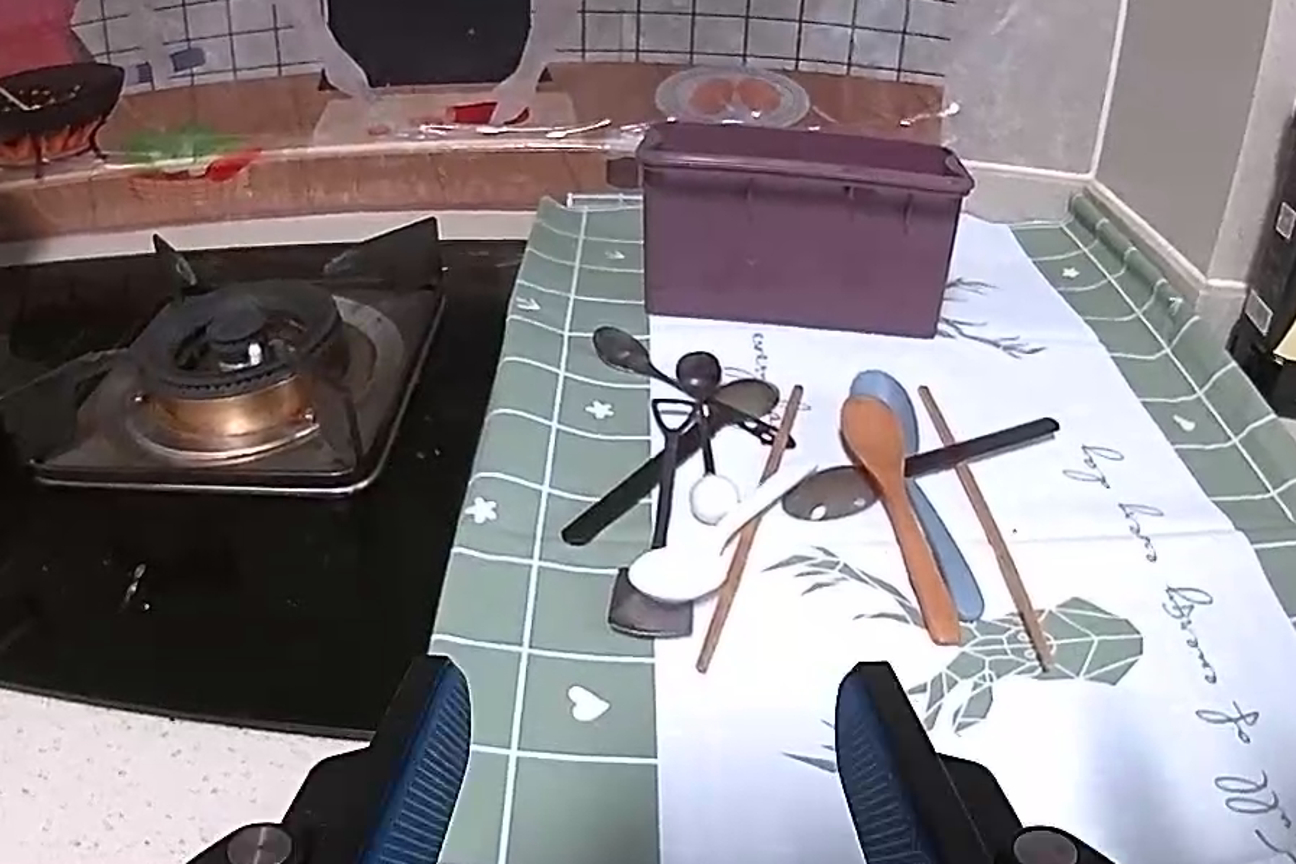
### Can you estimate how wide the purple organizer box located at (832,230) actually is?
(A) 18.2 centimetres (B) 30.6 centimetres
(A)

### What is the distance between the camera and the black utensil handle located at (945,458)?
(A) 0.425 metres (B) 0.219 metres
(A)

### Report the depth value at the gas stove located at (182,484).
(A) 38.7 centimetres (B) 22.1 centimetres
(A)

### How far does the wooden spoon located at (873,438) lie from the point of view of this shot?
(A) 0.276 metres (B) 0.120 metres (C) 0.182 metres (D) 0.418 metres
(D)

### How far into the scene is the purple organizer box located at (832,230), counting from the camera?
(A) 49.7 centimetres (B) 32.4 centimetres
(A)

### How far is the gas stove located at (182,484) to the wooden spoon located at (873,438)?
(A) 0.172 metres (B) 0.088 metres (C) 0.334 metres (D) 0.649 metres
(C)

